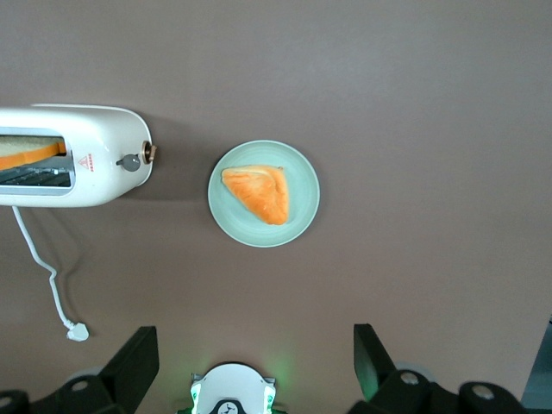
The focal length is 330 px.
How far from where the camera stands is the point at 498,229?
2.124ft

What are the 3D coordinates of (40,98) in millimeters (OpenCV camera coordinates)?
(-406, -185, 558)

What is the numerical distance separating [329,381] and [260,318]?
231 mm

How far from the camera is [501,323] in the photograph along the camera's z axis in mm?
715

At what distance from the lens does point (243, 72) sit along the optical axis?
55.1 cm

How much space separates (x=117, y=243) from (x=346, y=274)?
453 mm

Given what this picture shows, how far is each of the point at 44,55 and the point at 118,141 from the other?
0.242 metres

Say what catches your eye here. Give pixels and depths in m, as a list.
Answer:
- pale green plate [304,216]: 0.613 m
- triangular pastry [260,192]: 0.565 m
- small grey button [130,160]: 0.451 m
- red triangle sticker [84,160]: 0.430 m
- cream-white toaster [96,177]: 0.437 m

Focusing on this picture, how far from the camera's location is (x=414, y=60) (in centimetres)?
55.0

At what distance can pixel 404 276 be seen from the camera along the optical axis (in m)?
0.674

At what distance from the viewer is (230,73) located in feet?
1.809

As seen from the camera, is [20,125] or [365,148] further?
[365,148]

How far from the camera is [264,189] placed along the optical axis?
1.849 ft

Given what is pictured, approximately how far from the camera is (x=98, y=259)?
65.0 centimetres

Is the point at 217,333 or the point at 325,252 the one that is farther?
the point at 217,333

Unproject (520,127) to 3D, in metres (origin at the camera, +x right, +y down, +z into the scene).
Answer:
(0.430, -0.144, 0.588)

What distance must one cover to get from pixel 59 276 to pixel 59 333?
13.9 cm

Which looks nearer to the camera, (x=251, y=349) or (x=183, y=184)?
(x=183, y=184)
